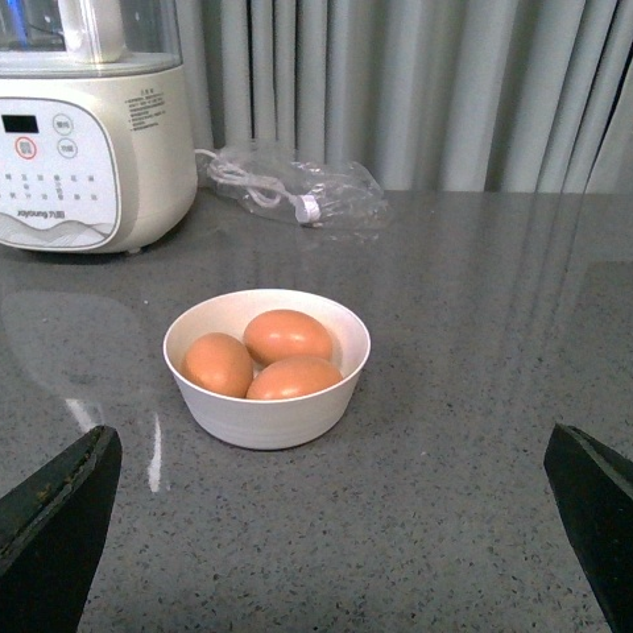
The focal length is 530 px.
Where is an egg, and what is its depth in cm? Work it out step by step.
Location: (296, 376)
Edge pixels: (250, 385), (336, 368)
Apparent size = sqrt((336 - 250)^2 + (385 - 368)^2) = 88 px
True size ≈ 4.9 cm
Distance = focal length * true size / apparent size = 530 * 4.9 / 88 = 29.5 cm
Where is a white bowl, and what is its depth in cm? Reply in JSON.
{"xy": [267, 425], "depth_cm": 27.0}
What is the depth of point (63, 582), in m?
0.08
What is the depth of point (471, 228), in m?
0.60
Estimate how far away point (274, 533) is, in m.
0.25
